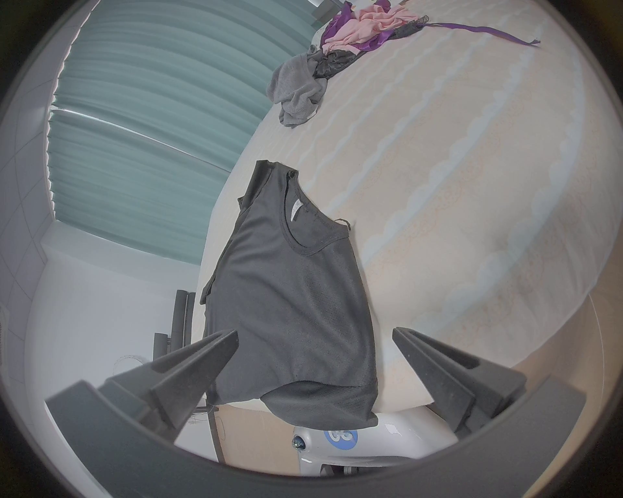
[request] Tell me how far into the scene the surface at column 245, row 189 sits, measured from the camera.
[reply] About 54.9 centimetres
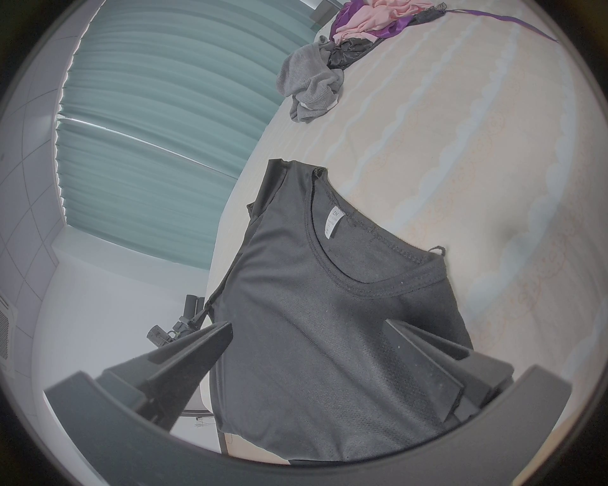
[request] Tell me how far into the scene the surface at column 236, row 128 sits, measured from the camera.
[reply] About 120.0 centimetres
